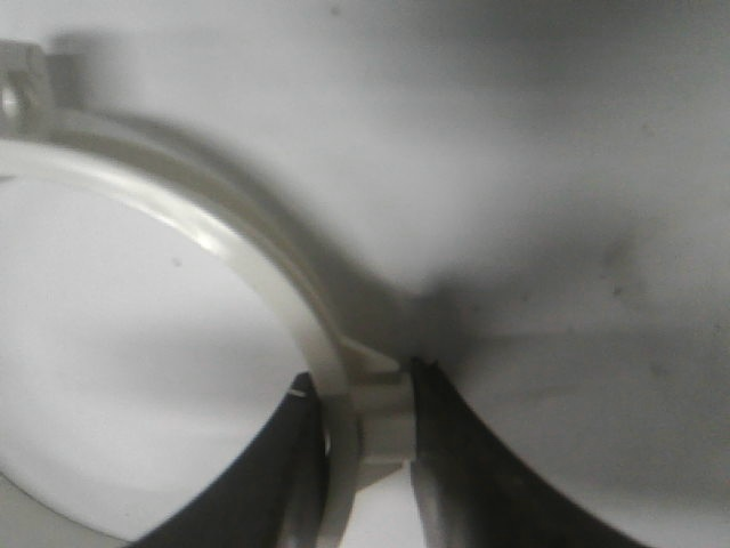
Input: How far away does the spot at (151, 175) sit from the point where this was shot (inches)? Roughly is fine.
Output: 4in
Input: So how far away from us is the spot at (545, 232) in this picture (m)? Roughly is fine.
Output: 0.11m
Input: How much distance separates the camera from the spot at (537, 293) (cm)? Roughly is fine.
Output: 12cm
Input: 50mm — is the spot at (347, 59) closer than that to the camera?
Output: No
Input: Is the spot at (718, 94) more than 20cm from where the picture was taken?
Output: No
